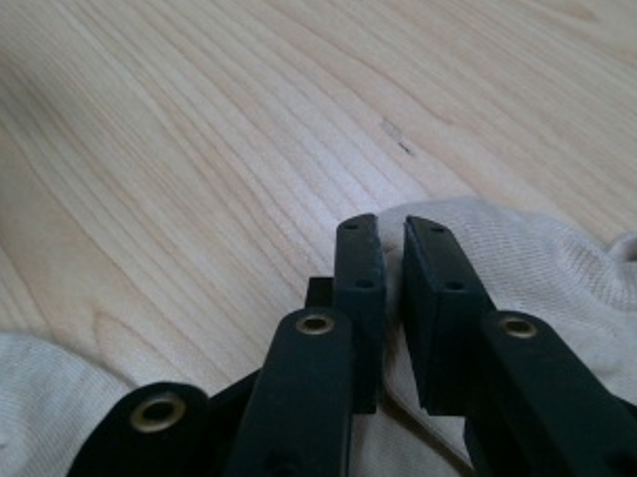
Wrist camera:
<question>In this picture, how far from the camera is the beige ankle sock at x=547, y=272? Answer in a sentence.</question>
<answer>Looking through the camera, the beige ankle sock at x=547, y=272 is about 11.3 cm away.</answer>
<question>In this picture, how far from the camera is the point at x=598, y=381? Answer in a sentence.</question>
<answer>Looking through the camera, the point at x=598, y=381 is about 5.7 cm away.</answer>
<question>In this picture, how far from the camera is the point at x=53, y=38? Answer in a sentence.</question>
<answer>Looking through the camera, the point at x=53, y=38 is about 18.0 cm away.</answer>
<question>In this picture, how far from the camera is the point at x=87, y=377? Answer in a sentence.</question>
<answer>Looking through the camera, the point at x=87, y=377 is about 11.9 cm away.</answer>
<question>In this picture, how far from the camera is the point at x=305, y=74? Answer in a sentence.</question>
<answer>Looking through the camera, the point at x=305, y=74 is about 17.2 cm away.</answer>
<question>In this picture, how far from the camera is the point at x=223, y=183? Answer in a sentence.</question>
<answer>Looking through the camera, the point at x=223, y=183 is about 15.0 cm away.</answer>
